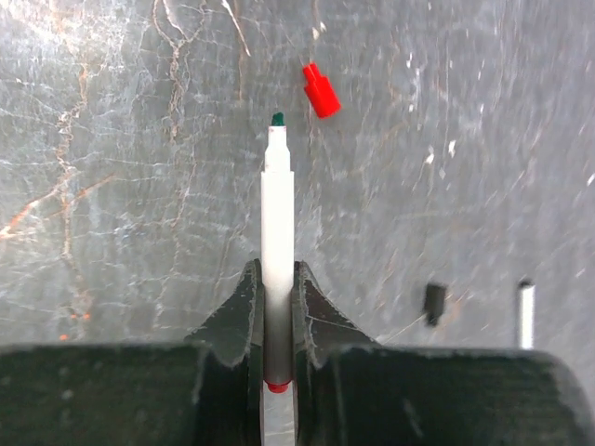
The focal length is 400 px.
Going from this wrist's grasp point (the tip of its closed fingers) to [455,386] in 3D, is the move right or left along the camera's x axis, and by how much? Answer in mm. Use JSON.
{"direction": "right", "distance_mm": 19}

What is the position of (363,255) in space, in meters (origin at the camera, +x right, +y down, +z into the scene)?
(0.047, 0.024, 0.294)

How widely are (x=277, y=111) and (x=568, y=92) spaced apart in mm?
306

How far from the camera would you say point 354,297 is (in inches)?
11.58

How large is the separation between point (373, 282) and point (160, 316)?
0.153 m

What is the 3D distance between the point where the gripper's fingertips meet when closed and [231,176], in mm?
108

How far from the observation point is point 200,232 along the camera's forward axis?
0.237m

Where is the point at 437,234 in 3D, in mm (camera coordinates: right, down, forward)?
(112, 9, 326)

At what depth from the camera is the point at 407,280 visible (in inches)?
12.47

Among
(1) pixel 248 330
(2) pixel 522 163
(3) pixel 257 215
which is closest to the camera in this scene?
(1) pixel 248 330

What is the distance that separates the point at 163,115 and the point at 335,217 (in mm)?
129

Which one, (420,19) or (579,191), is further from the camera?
(579,191)

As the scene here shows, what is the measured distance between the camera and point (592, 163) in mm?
418

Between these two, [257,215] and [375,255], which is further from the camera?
[375,255]

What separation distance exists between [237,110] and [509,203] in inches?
10.33

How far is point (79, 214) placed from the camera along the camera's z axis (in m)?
0.206

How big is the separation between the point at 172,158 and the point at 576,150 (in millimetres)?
390

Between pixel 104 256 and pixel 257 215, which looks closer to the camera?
pixel 104 256

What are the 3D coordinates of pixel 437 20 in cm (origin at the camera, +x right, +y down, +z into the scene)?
(10.5, -15.1, 30.3)

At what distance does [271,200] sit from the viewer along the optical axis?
109 mm

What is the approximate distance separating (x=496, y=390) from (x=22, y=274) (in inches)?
8.88

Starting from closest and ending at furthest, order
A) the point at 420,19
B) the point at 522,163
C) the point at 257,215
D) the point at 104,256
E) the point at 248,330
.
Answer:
the point at 248,330, the point at 104,256, the point at 257,215, the point at 420,19, the point at 522,163

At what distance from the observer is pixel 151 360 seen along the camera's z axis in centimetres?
3.4

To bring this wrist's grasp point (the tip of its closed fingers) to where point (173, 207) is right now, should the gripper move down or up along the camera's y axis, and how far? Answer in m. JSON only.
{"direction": "up", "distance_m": 0.026}

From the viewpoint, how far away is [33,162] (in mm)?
194

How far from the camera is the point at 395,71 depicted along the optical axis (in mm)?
290

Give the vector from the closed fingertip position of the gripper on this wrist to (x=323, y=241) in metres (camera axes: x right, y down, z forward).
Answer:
(0.024, -0.005, 0.127)
